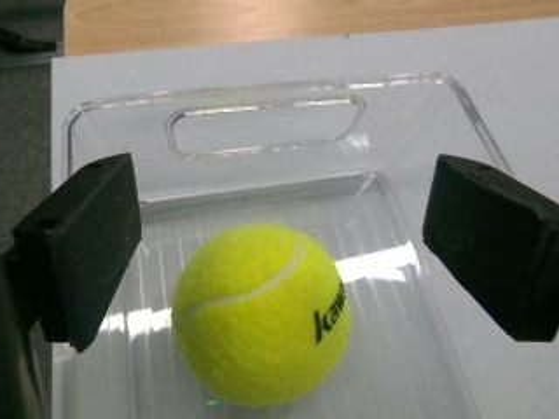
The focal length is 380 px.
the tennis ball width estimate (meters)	0.06
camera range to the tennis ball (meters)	0.12
